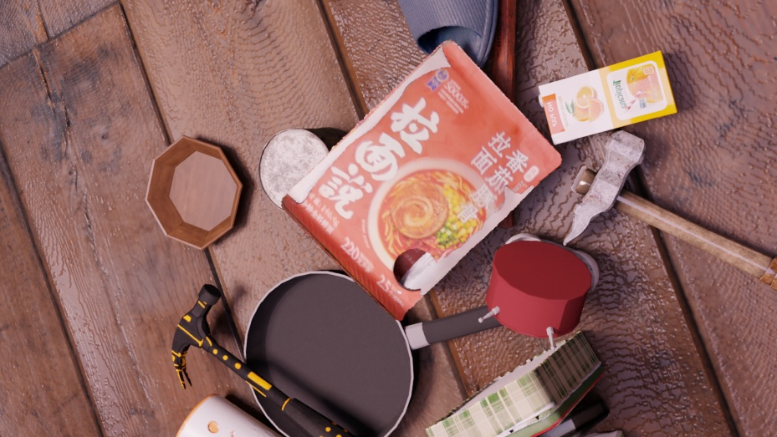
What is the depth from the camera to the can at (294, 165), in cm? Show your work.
Edge pixels: (341, 129), (274, 205)
Physical size across the view ≈ 10.8 cm
Size in pixels = √((341 - 274)² + (205 - 129)²) = 101 px
Focal length ≈ 770 px
Depth = focal length · physical size / size in pixels = 770 · 10.8 / 101 = 82.3 cm
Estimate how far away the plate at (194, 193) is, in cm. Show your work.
Edge pixels: (195, 138), (196, 248)
Physical size across the view ≈ 12.9 cm
Size in pixels = √((196 - 195)² + (248 - 138)²) = 110 px
Depth = focal length · physical size / size in pixels = 770 · 12.9 / 110 = 90.3 cm
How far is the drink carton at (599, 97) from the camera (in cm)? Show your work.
Edge pixels: (544, 114), (669, 80)
Physical size across the view ≈ 12.3 cm
Size in pixels = √((669 - 544)² + (114 - 80)²) = 130 px
Depth = focal length · physical size / size in pixels = 770 · 12.3 / 130 = 72.9 cm
